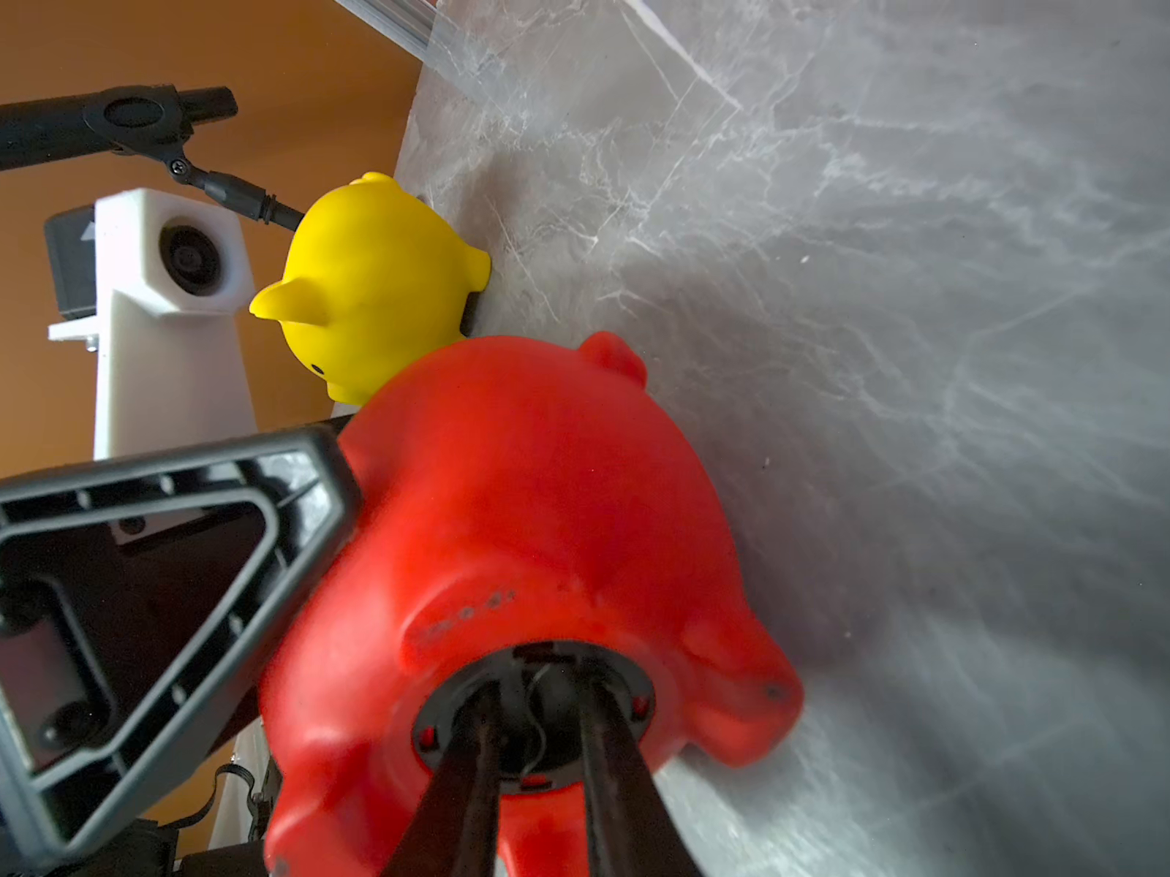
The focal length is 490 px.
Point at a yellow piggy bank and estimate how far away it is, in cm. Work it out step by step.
Pixel: (383, 272)
Opposite edges: (309, 367), (435, 212)
Size in pixels = √((435 − 309)² + (367 − 212)²) = 200 px
True size ≈ 10.4 cm
Depth = focal length × true size ÷ size in pixels = 490 × 10.4 ÷ 200 = 25.5 cm
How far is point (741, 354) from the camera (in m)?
0.14
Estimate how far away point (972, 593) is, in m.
0.09
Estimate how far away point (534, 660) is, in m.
0.08
